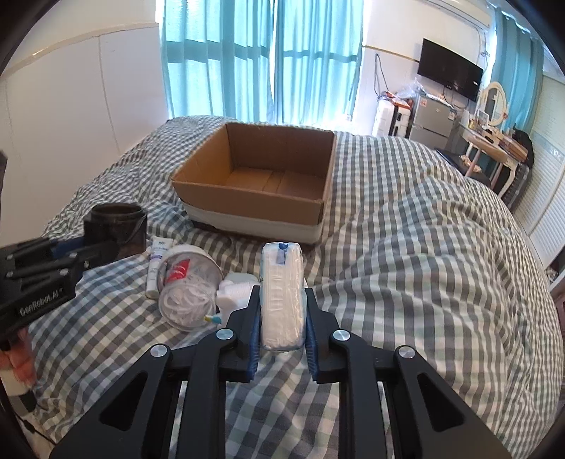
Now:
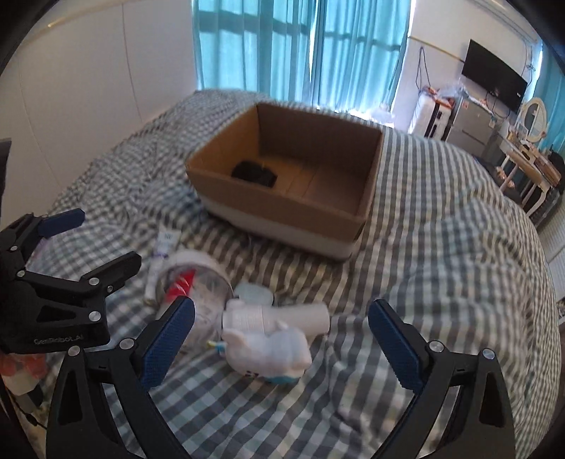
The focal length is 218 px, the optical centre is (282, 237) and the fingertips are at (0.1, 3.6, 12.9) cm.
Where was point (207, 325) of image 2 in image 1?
[203, 302]
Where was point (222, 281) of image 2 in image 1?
[213, 267]
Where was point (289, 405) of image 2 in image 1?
[286, 359]
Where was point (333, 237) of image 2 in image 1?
[301, 223]
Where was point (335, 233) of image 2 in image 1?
[303, 219]
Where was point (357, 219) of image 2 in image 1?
[317, 201]
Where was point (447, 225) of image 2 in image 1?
[404, 202]
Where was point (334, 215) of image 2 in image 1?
[297, 201]
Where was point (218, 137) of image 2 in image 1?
[196, 155]
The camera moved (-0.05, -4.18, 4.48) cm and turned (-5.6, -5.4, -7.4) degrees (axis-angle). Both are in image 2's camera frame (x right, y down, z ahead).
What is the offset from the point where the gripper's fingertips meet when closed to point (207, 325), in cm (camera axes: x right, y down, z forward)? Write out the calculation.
Same point in image 1: (203, 302)
Lens distortion: too large to triangulate
Estimated depth: about 17.3 cm
Right of the camera: about -6.6 cm
Down from the camera: about 7.8 cm
Offset = (right, down, depth) - fingertips = (-6.6, 7.8, 17.3) - (0.1, 3.6, 12.9) = (-6.7, 4.2, 4.4) cm
If I closed now, would that point be between the fingertips? no
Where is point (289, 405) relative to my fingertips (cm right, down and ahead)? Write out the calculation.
Same point in image 1: (286, 359)
Lens distortion: too large to triangulate
Estimated depth: about 12.9 cm
Right of the camera: about 0.5 cm
Down from the camera: about 12.7 cm
Offset = (right, down, depth) - fingertips = (0.5, 12.7, 12.9) - (0.1, 3.6, 12.9) = (0.4, 9.1, 0.0) cm
If I closed now, would that point be between the fingertips? no
